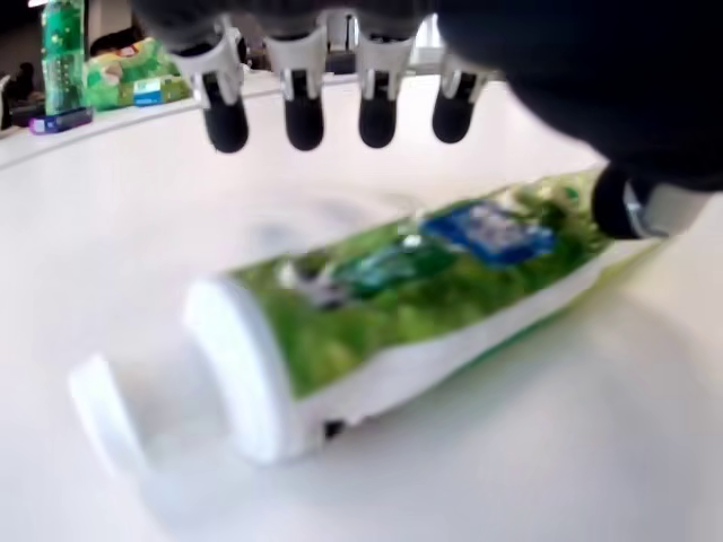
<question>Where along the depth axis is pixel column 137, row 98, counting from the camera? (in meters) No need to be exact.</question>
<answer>0.49m.</answer>
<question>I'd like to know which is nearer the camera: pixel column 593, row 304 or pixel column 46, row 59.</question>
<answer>Pixel column 593, row 304.</answer>
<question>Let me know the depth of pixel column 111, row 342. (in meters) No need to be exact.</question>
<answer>0.10m.</answer>
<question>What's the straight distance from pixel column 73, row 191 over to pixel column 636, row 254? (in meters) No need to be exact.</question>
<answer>0.26m.</answer>
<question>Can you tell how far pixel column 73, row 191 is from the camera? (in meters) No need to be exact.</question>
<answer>0.21m.</answer>
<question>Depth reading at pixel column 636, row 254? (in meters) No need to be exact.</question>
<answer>0.14m.</answer>
